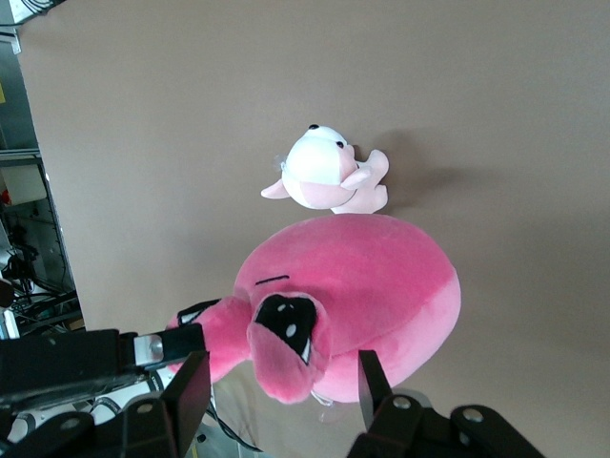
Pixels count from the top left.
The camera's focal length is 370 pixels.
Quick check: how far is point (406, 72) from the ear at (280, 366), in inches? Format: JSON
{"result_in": 19.3}
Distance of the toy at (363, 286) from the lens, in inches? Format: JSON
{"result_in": 8.3}
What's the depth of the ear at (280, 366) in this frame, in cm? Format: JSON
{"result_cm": 18.5}
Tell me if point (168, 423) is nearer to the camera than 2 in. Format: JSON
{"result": false}
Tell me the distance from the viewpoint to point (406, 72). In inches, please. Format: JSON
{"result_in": 21.2}
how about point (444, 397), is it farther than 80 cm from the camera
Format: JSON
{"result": false}
